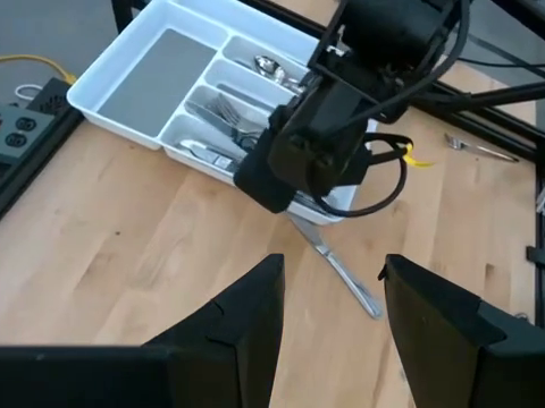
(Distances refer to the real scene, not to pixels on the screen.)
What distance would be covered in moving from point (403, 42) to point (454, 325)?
9.35 inches

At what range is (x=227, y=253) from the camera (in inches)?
19.05

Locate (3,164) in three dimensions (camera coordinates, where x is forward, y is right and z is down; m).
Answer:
(0.771, -0.527, -0.077)

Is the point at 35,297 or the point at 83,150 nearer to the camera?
the point at 35,297

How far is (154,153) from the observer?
52.5cm

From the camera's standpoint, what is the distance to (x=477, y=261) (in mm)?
548

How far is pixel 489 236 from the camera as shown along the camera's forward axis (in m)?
0.572

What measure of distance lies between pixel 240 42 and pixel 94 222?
0.345 m

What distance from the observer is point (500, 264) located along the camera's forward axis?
1.813 feet

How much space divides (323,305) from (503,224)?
1.168 ft

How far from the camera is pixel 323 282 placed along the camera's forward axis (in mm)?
490

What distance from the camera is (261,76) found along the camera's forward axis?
0.560m

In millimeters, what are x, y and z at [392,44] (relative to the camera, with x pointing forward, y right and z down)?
(254, 85, -113)

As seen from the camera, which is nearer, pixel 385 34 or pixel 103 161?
pixel 385 34

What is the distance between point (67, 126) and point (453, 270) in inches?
22.77

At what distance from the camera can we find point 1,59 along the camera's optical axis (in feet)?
5.083

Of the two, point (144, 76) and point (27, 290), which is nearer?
point (27, 290)

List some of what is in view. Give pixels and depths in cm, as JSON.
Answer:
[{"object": "power strip", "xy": [2, 132], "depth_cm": 74.9}]
